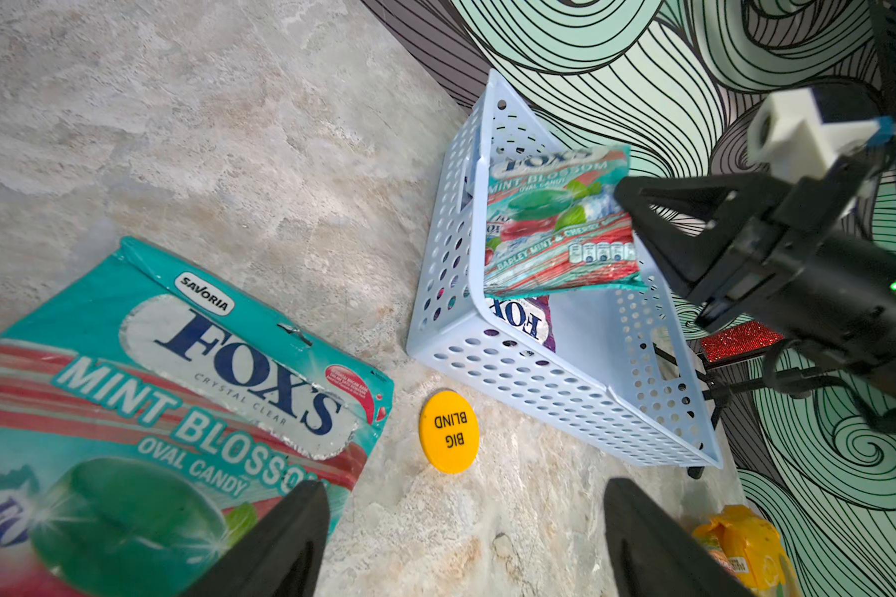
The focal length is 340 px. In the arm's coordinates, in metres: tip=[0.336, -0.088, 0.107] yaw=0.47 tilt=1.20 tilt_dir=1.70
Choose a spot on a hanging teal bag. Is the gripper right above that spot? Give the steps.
Hanging teal bag: at (557, 222)
Spot straight below the gripper: (322, 516)
Error right in the picture ≈ 0.091 m
Error up in the picture ≈ 0.171 m
Picture right, in the arm's axes = (cos(yaw), sin(yaw)) = (cos(0.47), sin(0.47)) = (0.892, 0.453)
Picture up, in the arm's axes = (-sin(yaw), cos(yaw)) = (-0.453, 0.892)
Move = error right · picture right + error up · picture up = 0.091 · (0.892, 0.453) + 0.171 · (-0.453, 0.892) = (0.004, 0.194) m
Goal = tip + move = (0.336, -0.088) + (0.004, 0.194) = (0.340, 0.106) m
Length of the move = √(0.004² + 0.194²) = 0.194 m
Lined up (within 0.02 m)? 0.194 ≥ 0.02, so no
